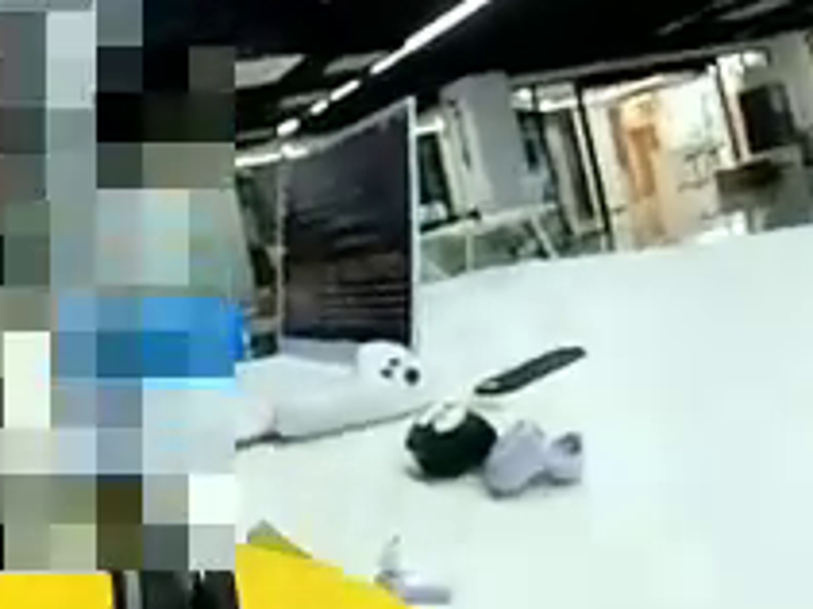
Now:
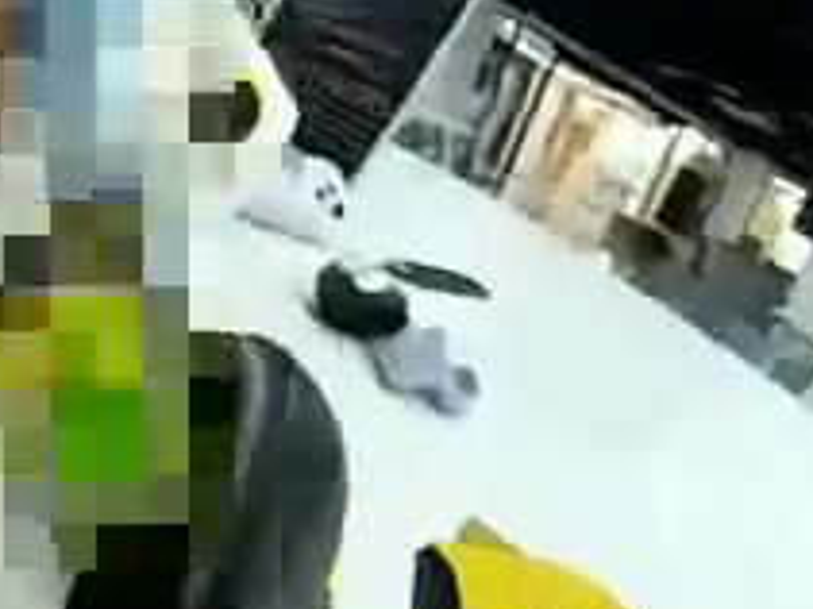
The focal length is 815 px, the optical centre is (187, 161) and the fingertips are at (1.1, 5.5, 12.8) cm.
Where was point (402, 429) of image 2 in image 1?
[527, 526]
